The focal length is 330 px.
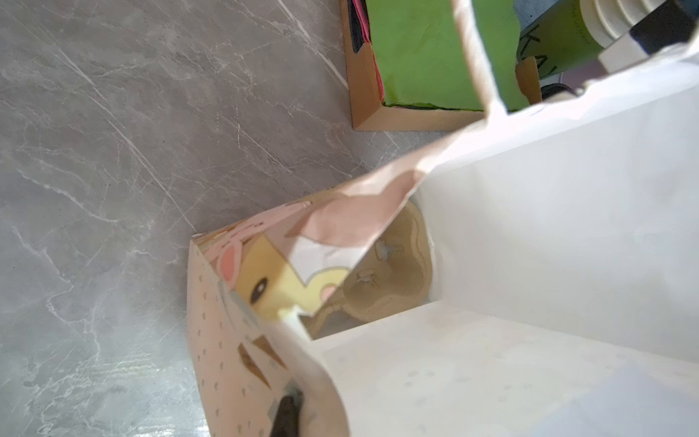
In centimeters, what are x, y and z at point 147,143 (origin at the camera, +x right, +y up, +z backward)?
(-18.4, 6.4, -27.6)

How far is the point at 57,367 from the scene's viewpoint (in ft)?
0.753

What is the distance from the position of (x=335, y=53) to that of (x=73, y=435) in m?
0.415

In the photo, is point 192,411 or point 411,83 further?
point 411,83

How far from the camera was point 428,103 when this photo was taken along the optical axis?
347 millimetres

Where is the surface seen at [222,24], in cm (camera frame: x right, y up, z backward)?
(-12.8, 18.1, -31.8)

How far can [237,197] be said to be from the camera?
0.306 metres

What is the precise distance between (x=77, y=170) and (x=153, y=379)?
0.592ft

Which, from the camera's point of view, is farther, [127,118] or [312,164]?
[312,164]

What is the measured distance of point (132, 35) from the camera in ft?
0.917

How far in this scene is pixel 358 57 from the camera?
1.132 feet

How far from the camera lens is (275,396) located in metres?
0.095

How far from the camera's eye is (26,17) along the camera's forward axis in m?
0.244

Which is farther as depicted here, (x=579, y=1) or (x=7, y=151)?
(x=579, y=1)

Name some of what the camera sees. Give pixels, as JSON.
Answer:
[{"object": "green napkin", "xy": [425, 24]}, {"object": "beige pulp carrier", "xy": [389, 283]}]

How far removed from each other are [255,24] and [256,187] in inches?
6.29

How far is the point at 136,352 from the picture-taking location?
0.255 meters

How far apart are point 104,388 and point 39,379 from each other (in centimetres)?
4.8
